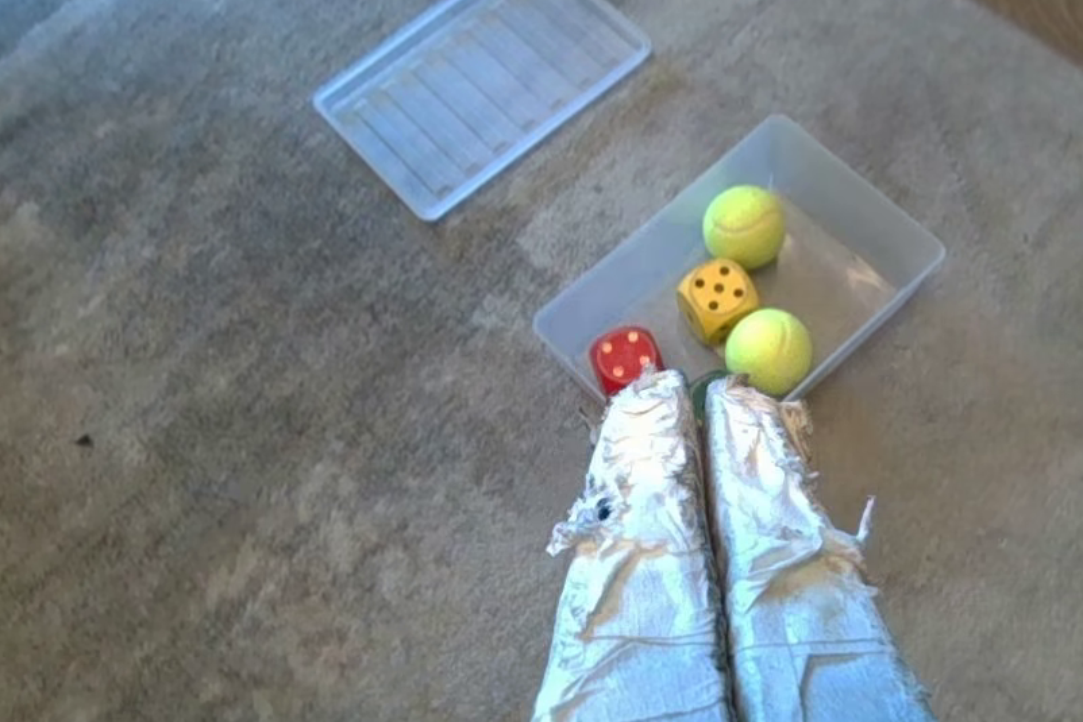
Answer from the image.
teleop here, will the yellow die seen at column 717, row 292 fit between the pads at 10 centimeters open? Answer in JSON.
Answer:
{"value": true}
How wide is the tennis ball seen at column 742, row 220, for grasping purposes, in centimeters? Answer in JSON.
Answer:
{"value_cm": 6.3}
